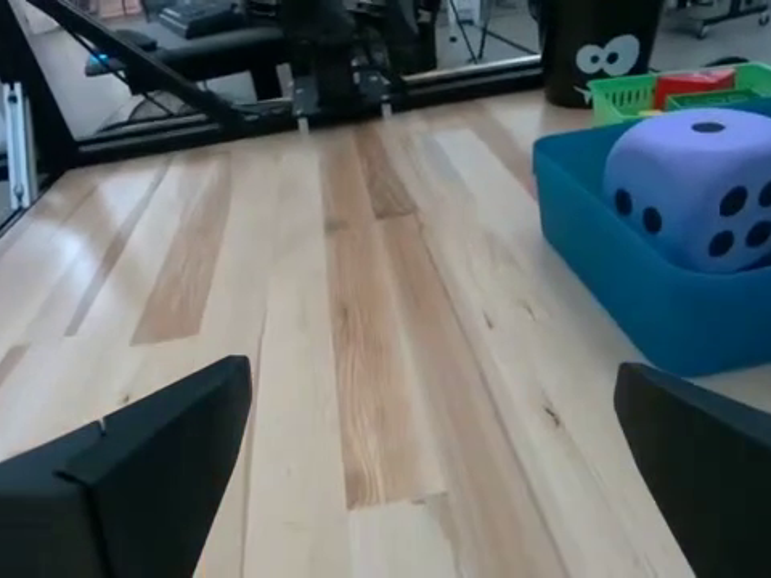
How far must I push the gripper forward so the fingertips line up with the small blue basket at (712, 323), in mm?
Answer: 116 millimetres.
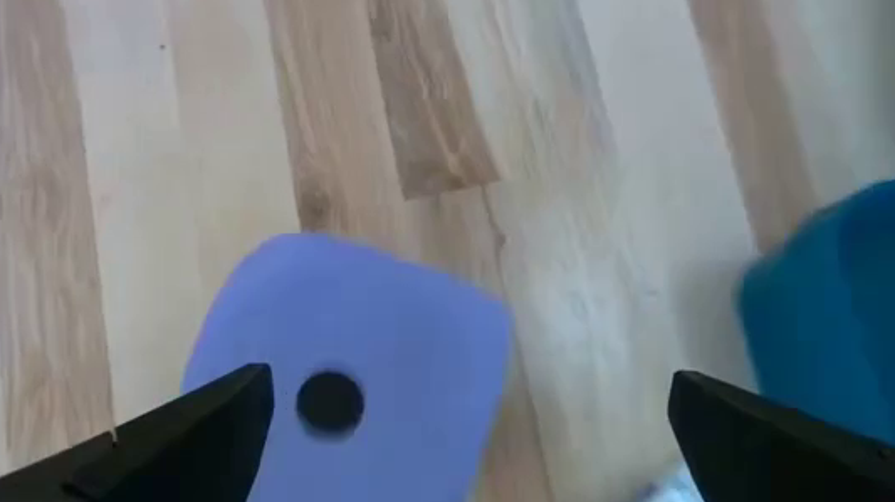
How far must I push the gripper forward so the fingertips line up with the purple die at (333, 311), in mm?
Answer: 30 millimetres.
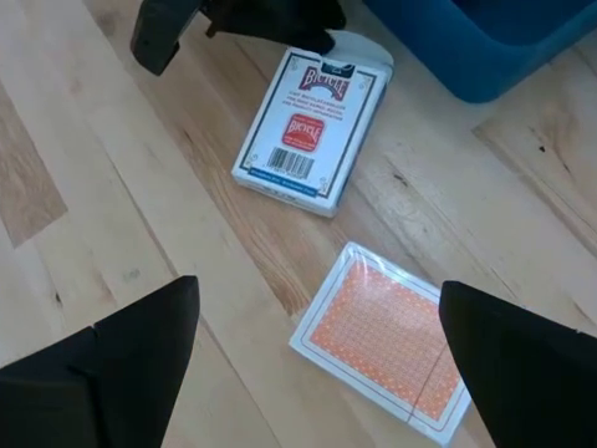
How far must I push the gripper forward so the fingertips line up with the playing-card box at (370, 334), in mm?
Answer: 82 millimetres.
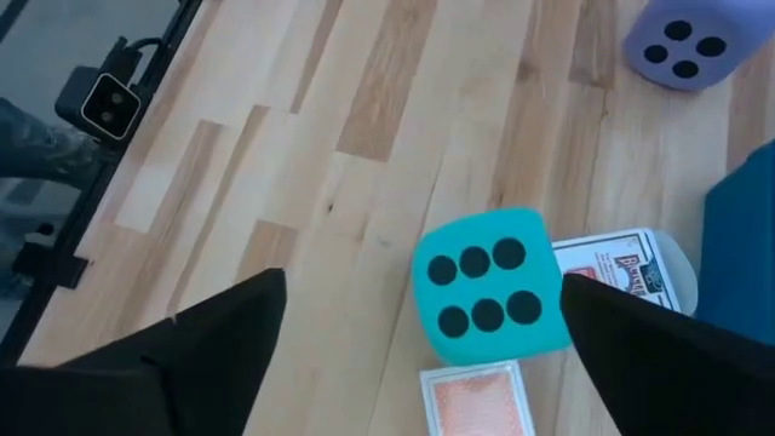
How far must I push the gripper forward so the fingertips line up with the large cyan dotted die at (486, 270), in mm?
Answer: 92 millimetres.
